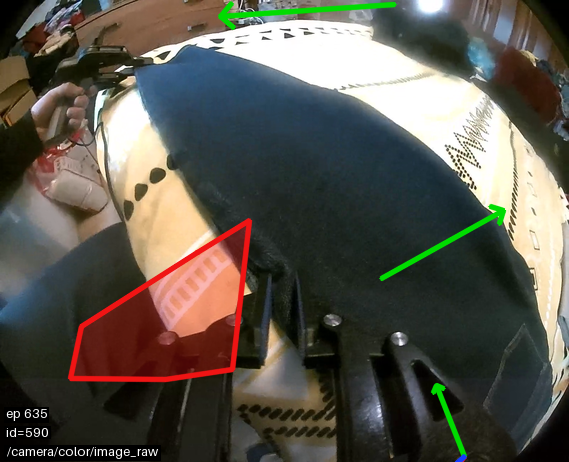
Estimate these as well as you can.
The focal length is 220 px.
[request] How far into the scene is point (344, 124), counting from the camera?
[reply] around 18.3 cm
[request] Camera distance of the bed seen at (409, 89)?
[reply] around 30.0 cm
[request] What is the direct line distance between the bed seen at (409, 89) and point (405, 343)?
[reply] around 43.5 cm
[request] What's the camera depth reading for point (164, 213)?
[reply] around 13.6 cm
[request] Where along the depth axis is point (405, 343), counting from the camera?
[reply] around 6.1 cm
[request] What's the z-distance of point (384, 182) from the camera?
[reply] around 15.9 cm
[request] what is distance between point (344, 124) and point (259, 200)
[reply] around 11.5 cm
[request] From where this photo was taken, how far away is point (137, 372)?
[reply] around 4.7 cm
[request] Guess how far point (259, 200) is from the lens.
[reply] around 14.2 cm
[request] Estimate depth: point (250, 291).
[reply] around 12.0 cm
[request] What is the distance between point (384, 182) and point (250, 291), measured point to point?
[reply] around 13.0 cm
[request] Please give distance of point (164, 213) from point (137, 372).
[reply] around 11.1 cm
